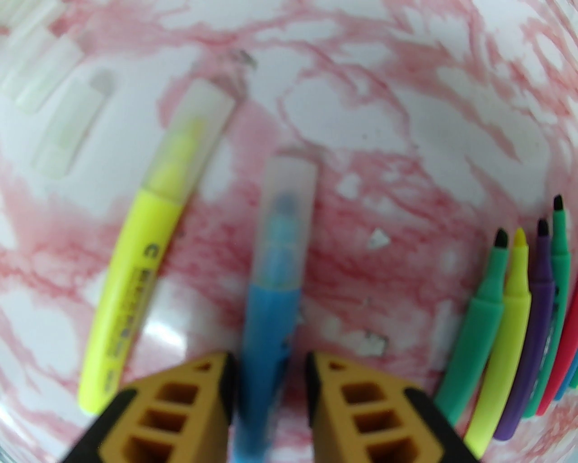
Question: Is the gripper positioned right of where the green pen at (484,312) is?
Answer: no

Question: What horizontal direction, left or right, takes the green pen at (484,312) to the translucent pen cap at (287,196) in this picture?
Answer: left

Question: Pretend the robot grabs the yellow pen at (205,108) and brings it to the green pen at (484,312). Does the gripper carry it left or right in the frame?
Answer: right

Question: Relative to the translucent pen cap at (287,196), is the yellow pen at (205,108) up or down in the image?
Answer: up

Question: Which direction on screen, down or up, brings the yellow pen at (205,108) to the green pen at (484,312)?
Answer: down

